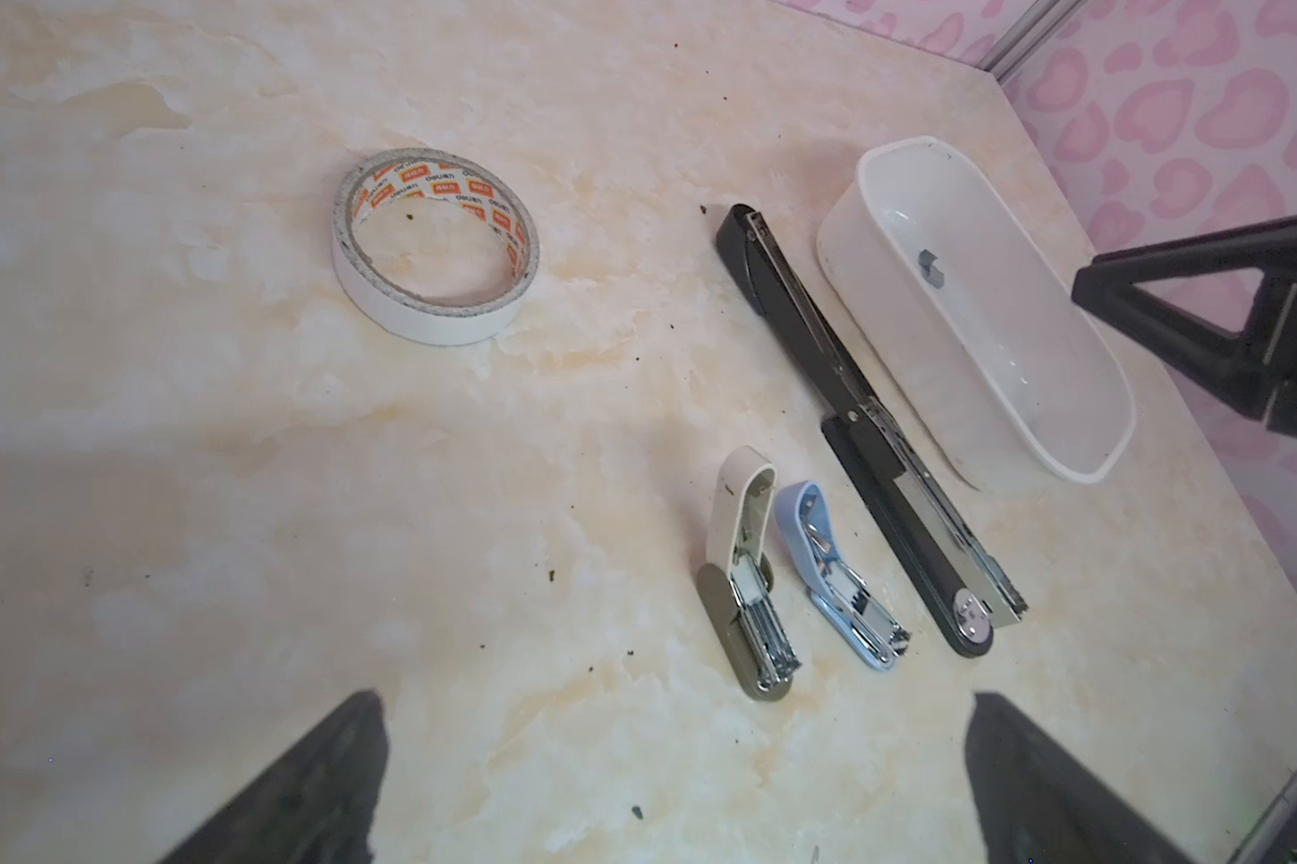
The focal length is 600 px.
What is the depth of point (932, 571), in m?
0.35
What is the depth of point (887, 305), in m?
0.40
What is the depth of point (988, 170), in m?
0.65
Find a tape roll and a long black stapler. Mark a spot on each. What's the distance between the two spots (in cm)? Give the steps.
Tape roll: at (403, 173), depth ≈ 29.3 cm
Long black stapler: at (964, 588), depth ≈ 35.7 cm
Difference across the image ≈ 36.9 cm
Depth difference = 35.7 - 29.3 = 6.4 cm
Distance = sqrt(difference across the image^2 + depth difference^2) = sqrt(36.9^2 + 6.4^2) = 37.5 cm
